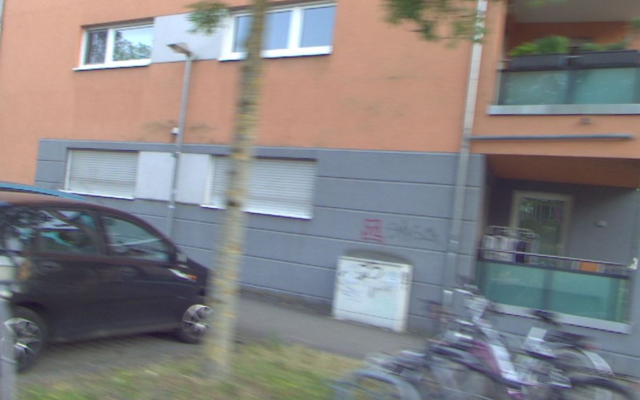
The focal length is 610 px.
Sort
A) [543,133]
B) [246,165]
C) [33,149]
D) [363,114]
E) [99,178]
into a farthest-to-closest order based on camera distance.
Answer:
[33,149] → [99,178] → [363,114] → [543,133] → [246,165]

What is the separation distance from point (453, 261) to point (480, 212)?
0.93 m

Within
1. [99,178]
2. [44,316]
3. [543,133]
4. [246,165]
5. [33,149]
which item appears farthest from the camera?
[33,149]

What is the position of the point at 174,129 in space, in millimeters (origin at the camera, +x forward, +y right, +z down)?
(12590, -3006, -1388)

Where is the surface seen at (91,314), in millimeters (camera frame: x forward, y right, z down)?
(5692, -2179, 1052)

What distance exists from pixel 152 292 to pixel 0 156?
11.7 meters

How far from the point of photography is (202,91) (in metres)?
12.4

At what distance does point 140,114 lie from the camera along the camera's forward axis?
43.4 ft

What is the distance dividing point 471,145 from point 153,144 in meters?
6.79

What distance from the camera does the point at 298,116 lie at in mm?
11046

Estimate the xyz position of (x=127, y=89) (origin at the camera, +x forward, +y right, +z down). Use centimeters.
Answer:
(1353, -426, -234)

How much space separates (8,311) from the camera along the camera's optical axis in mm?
4904

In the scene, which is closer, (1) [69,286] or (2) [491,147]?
(1) [69,286]

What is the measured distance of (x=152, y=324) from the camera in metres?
6.40

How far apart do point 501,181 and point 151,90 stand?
24.4 feet

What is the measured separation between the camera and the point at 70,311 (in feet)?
17.9

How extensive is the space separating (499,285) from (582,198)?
124 inches

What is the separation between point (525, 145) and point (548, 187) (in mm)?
2883

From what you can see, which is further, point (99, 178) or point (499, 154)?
point (99, 178)

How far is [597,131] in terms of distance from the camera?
852cm

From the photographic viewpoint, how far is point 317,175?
1073 cm

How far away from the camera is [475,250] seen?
9.55 meters

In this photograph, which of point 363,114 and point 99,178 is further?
point 99,178
